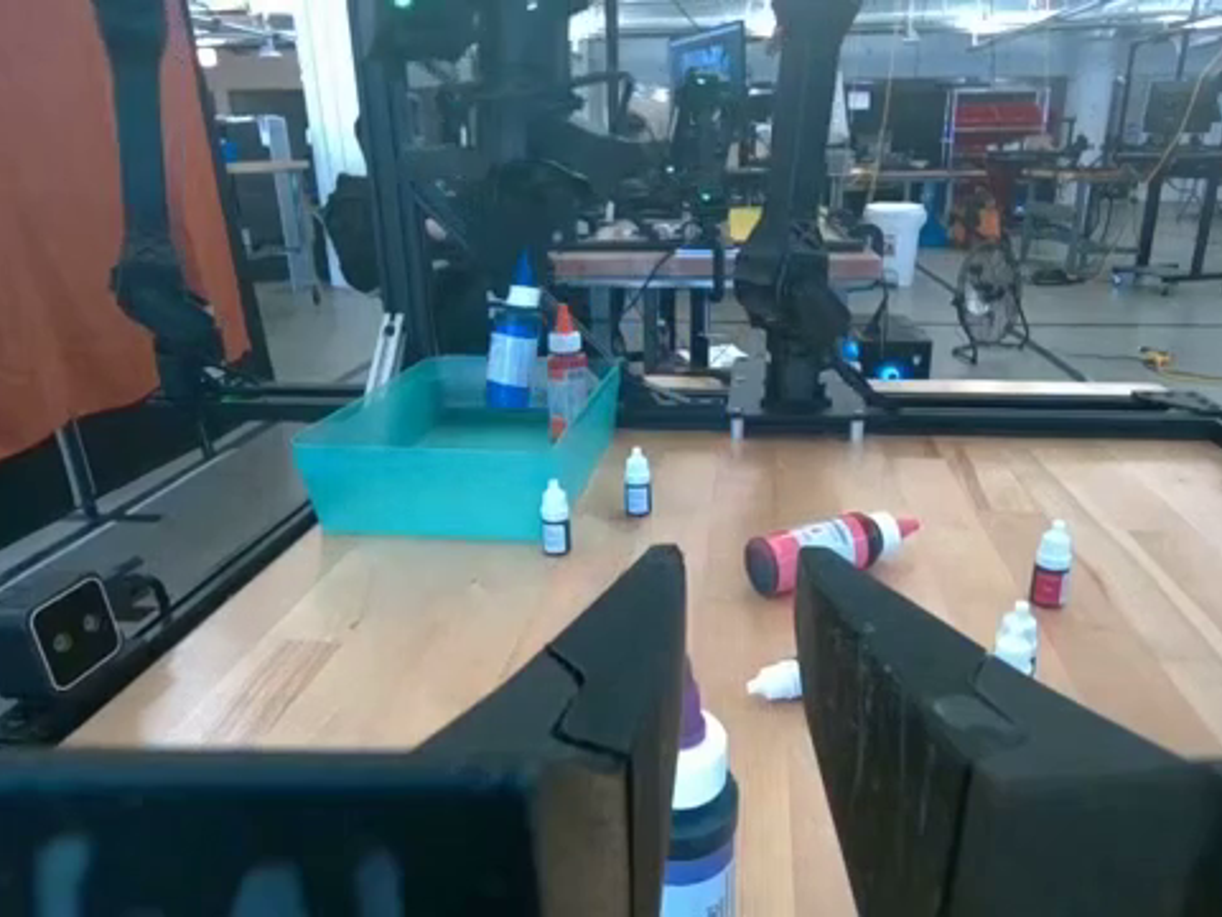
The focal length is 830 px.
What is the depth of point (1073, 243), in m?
4.028
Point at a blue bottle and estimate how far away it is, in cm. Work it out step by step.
Position in the image: (512, 340)
Opposite edges: (506, 405), (526, 254)
Apparent size = √((526 - 506)² + (405 - 254)²) = 152 px
Physical size ≈ 11.3 cm
Distance from the camera = focal length × physical size / apparent size = 830 × 11.3 / 152 = 61.7 cm
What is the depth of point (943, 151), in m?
4.003
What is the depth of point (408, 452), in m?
0.534
